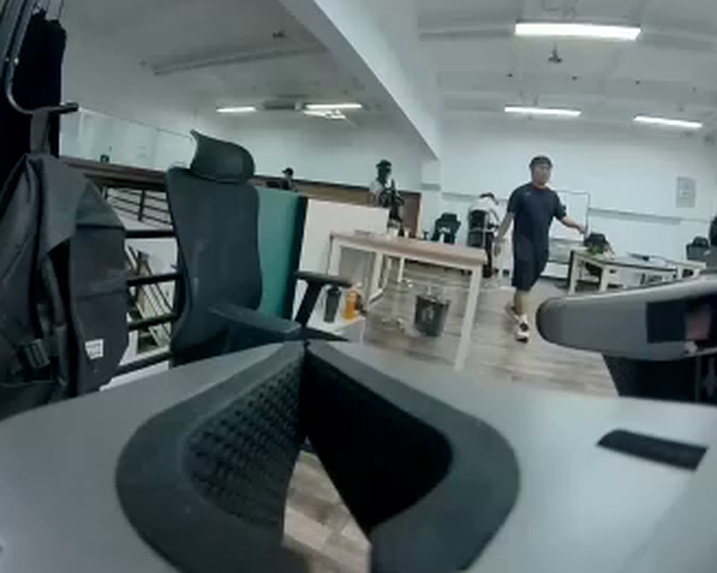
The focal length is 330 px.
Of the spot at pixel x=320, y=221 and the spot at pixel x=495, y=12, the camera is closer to the spot at pixel x=320, y=221.
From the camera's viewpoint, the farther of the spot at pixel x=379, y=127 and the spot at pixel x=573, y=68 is the spot at pixel x=379, y=127.
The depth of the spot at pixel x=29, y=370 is 0.3 m.
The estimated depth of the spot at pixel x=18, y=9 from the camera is 0.2 m.
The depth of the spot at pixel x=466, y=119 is 5.6 m.
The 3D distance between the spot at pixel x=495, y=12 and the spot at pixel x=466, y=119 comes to 2.6 m.
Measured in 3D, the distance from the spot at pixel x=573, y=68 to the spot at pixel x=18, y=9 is 5.8 m.
